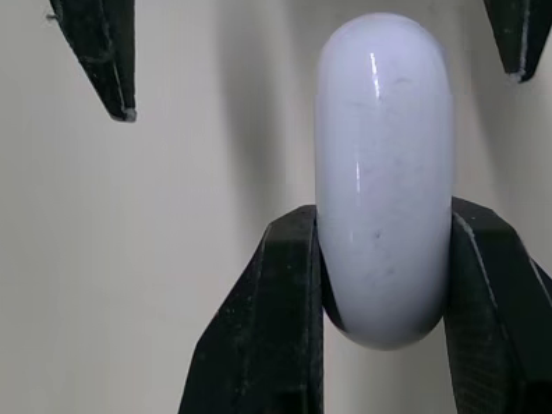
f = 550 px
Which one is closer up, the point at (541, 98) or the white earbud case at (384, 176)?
The white earbud case at (384, 176) is nearer the lens.

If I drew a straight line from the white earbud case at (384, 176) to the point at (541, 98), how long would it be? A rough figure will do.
About 13 cm, straight-line.

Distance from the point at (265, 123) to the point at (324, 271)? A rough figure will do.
roughly 11 cm

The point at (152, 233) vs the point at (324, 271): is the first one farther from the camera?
Yes

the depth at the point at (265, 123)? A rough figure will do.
I'd estimate 18 cm.

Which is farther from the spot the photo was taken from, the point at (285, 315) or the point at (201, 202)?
The point at (201, 202) is further.

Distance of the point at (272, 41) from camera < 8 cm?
No

